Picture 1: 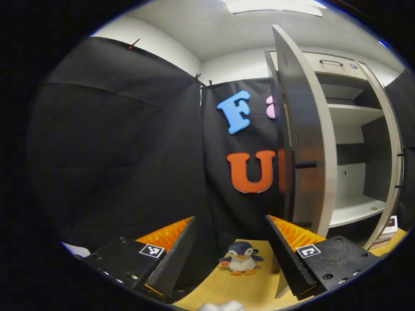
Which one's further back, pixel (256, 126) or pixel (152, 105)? pixel (256, 126)
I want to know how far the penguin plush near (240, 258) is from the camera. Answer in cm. 41.8
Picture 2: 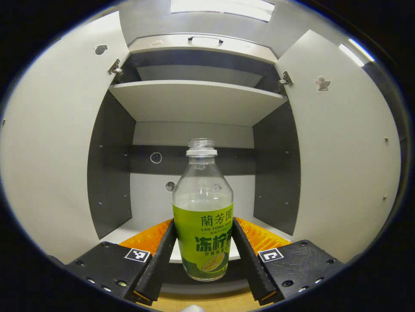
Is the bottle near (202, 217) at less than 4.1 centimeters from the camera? no
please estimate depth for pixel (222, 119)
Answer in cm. 48.4
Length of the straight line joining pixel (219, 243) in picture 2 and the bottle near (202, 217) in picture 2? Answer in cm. 3.9
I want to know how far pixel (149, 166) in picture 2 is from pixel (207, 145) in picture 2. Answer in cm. 38.6
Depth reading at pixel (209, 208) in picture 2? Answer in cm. 10.4
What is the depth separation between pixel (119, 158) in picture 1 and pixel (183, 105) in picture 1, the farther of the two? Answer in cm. 34.1
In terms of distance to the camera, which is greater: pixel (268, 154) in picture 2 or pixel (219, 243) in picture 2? pixel (268, 154) in picture 2
